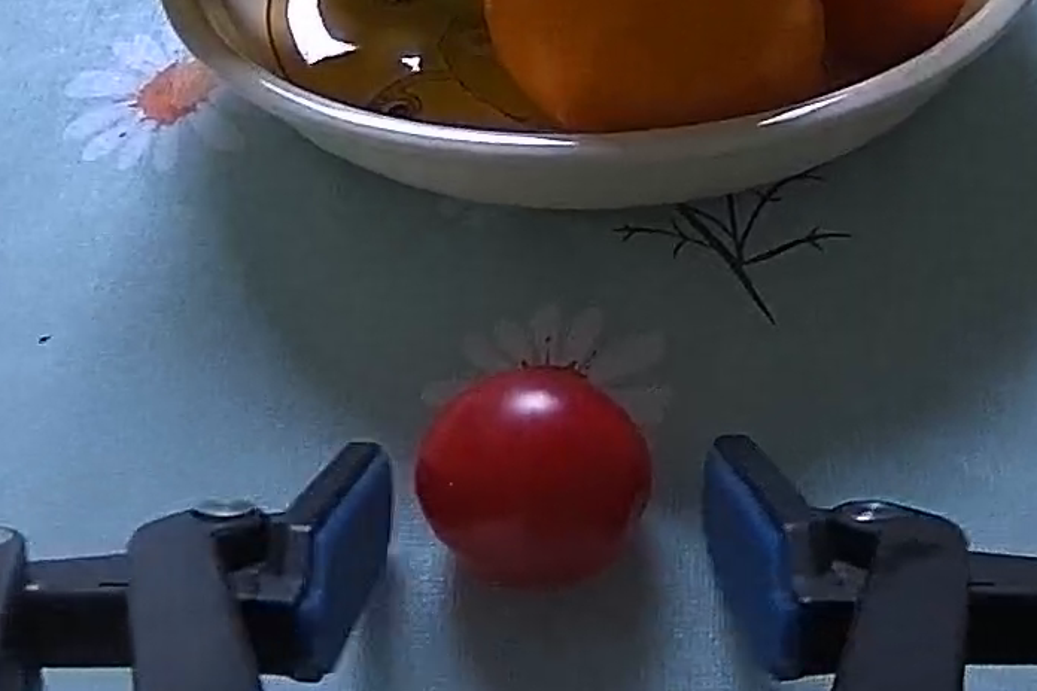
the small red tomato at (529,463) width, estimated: 31 mm
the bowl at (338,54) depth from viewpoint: 235 mm
